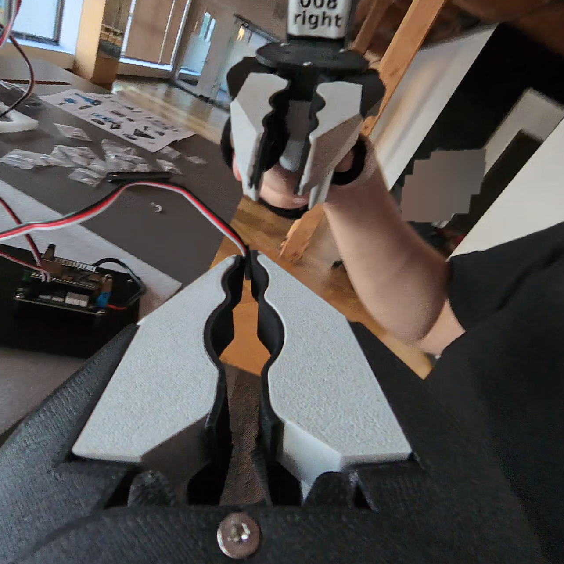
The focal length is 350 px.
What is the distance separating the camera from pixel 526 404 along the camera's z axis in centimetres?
25.4

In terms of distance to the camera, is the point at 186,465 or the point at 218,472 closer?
the point at 186,465

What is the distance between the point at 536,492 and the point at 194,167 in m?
0.854

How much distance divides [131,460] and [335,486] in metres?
0.036

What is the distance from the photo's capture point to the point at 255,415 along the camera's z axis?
1683mm

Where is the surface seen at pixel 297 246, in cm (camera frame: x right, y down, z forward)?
(11.9, -32.5, 337.9)

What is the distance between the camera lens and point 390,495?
60mm

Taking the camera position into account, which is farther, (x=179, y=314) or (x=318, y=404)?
(x=179, y=314)

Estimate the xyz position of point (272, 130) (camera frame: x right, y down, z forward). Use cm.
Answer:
(-0.6, -7.8, 18.5)

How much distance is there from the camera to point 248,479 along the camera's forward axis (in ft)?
4.602

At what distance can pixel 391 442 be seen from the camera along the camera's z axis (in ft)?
0.223

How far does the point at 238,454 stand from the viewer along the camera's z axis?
4.850 feet

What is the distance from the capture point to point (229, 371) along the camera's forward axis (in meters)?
1.841

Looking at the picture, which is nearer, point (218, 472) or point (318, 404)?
point (318, 404)

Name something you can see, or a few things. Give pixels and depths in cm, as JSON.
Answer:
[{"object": "small circuit board", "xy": [65, 289], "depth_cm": 28.2}, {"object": "printed sheet", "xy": [120, 113], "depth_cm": 93.5}]

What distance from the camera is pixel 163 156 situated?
2.725 ft

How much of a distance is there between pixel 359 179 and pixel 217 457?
245mm

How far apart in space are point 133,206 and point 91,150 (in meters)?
0.210
